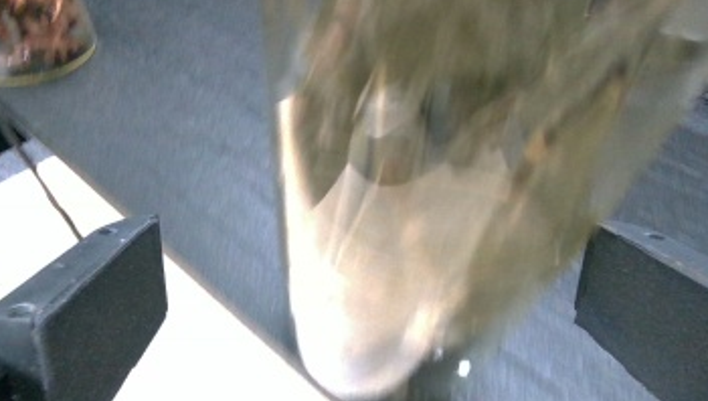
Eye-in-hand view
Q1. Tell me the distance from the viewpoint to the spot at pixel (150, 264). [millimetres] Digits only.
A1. 83

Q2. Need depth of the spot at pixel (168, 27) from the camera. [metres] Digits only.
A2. 0.245

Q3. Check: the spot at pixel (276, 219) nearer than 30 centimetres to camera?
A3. Yes

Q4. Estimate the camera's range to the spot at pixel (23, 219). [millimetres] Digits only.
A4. 409

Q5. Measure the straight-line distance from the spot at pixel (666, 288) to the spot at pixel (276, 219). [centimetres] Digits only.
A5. 11.5

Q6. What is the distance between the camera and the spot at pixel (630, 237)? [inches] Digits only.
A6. 3.2

